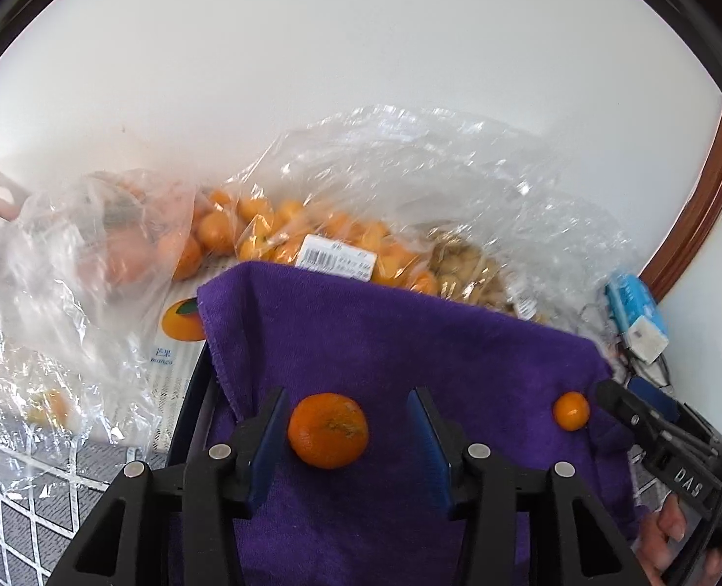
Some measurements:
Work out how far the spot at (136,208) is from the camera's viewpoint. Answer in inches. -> about 7 inches
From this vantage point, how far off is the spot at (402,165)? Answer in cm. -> about 24 centimetres
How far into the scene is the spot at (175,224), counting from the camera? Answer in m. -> about 0.18 metres
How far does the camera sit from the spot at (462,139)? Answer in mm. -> about 189 millimetres
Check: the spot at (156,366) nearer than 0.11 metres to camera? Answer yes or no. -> no
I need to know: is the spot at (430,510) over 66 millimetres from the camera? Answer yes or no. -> yes
